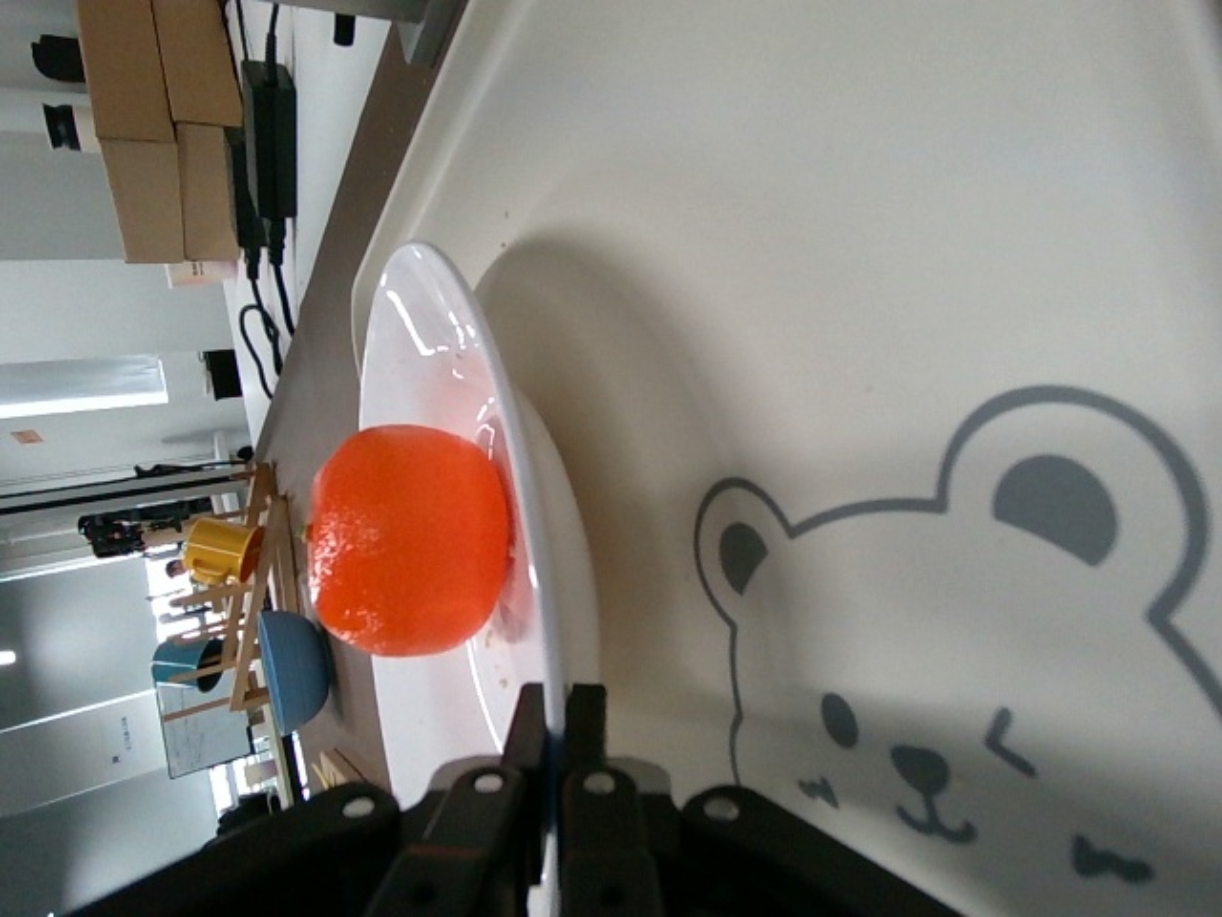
Before I pick it up, is the orange wider than 7 centimeters? Return a boolean.
Answer:
False
What is the depth value of the plate located at (x=430, y=373) in centimeters? Digits only.
Answer:
24.1
